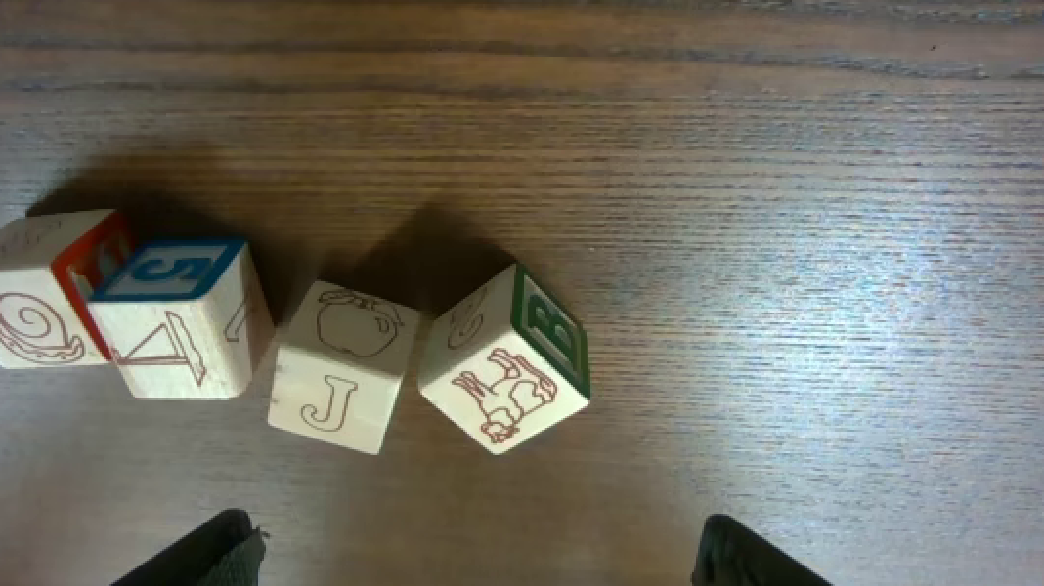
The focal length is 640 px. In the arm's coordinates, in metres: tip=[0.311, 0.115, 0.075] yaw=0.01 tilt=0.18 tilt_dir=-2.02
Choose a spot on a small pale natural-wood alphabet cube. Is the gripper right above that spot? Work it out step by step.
Small pale natural-wood alphabet cube: at (503, 372)
Going straight down, the gripper lands at: (495, 323)
Error right in the picture ~ 0.002 m
Error up in the picture ~ -0.011 m
Picture right, in the arm's axes = (cos(yaw), sin(yaw)) = (cos(0.01), sin(0.01)) = (1.000, 0.010)
Picture up, in the arm's axes = (-sin(yaw), cos(yaw)) = (-0.010, 1.000)
Move = error right * picture right + error up * picture up = 0.002 * (1.000, 0.010) + (-0.011) * (-0.010, 1.000) = (0.002, -0.011) m
New position = tip + move = (0.311, 0.115) + (0.002, -0.011) = (0.313, 0.104) m
Length of the move = sqrt(0.002**2 + (-0.011)**2) = 0.011 m
Lined up (within 0.02 m)? 0.011 < 0.02, so yes
